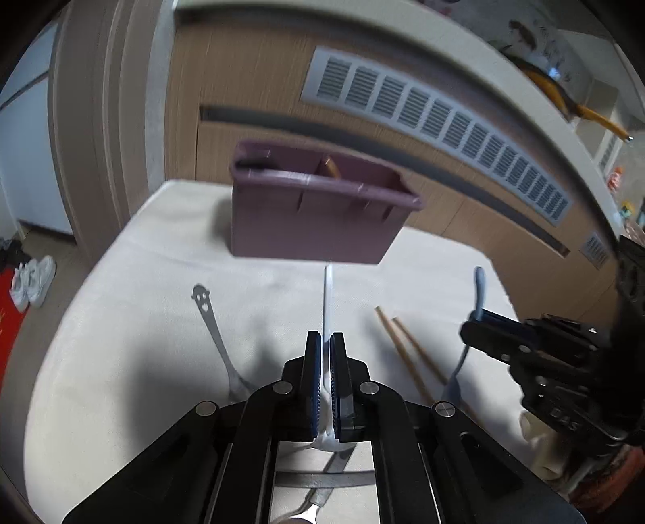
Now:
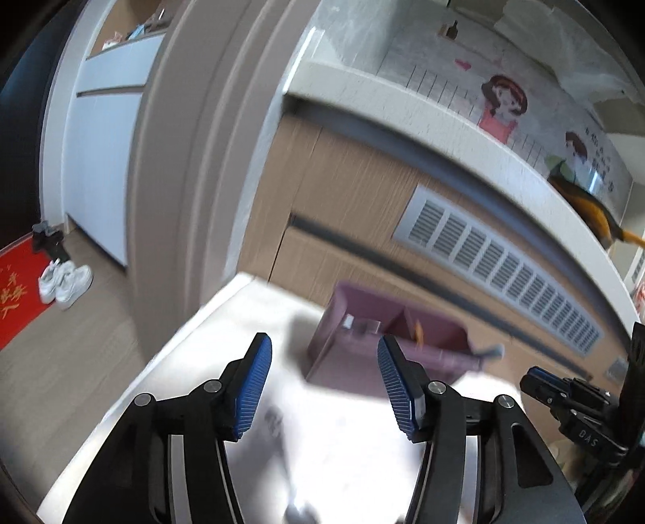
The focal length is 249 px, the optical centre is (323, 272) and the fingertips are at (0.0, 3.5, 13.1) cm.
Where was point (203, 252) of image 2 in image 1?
[118, 163]
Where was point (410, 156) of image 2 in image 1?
[305, 25]
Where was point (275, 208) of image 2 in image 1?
[186, 109]
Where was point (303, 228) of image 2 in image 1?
[215, 119]
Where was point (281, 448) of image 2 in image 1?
[213, 322]
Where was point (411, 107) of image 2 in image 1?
out of view
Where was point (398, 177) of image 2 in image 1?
[295, 44]
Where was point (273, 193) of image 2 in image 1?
[181, 96]
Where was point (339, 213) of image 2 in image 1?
[245, 92]
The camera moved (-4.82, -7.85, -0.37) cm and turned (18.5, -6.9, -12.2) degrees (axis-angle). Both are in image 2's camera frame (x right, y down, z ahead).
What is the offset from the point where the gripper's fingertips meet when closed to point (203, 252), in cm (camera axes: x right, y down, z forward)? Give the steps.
In image 1: (118, 163)
Lens distortion: too large to triangulate
Depth ≈ 26.2 cm
Right of the camera ≈ -13.9 cm
Down from the camera ≈ -2.3 cm
From the fingertips = (right, down, depth) - fingertips = (-13.9, -2.3, 26.2) - (0.0, 3.5, 13.1) = (-13.9, -5.8, 13.1) cm
Between the fingers? no
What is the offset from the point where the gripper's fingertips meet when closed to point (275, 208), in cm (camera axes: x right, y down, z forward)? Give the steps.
In image 1: (186, 109)
Lens distortion: too large to triangulate
Depth ≈ 34.6 cm
Right of the camera ≈ -6.9 cm
Down from the camera ≈ -9.1 cm
From the fingertips = (right, down, depth) - fingertips = (-6.9, -9.1, 34.6) - (0.0, 3.5, 13.1) = (-6.9, -12.6, 21.5) cm
Between the fingers? no
